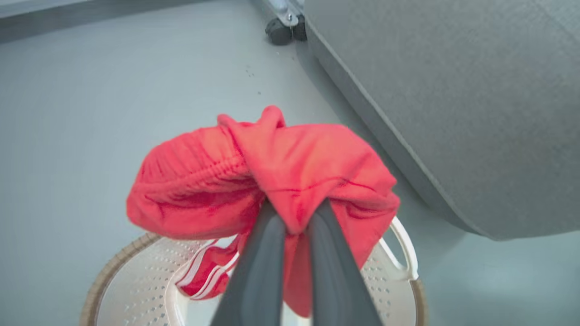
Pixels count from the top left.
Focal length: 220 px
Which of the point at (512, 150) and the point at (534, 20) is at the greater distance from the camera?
The point at (512, 150) sits farther back.
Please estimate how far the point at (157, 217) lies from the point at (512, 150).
343mm or so.
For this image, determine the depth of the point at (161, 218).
Depth: 93mm.
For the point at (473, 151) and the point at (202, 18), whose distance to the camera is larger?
The farther one is the point at (202, 18).
